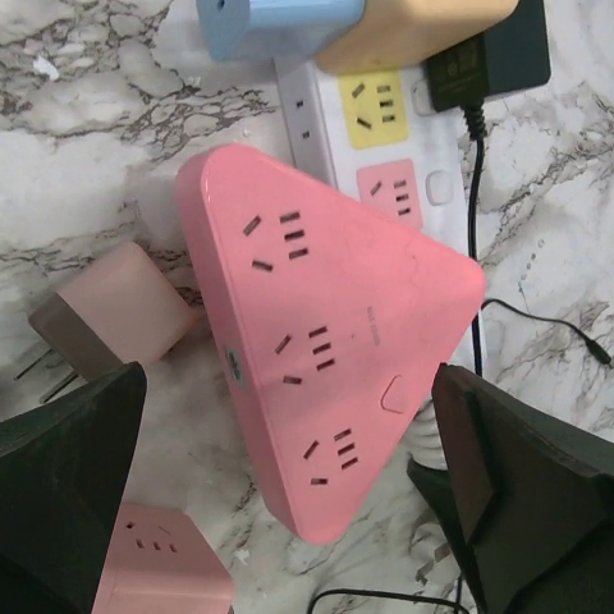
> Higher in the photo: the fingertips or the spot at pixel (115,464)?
the fingertips
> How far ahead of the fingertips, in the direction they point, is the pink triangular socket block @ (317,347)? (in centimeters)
2.3
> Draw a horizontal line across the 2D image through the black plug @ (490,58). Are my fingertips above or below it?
below
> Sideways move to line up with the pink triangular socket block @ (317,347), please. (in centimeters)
0.8 right
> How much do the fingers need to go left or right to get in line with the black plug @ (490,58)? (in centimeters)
7.5 right
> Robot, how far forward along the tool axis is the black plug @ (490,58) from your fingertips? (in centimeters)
11.7
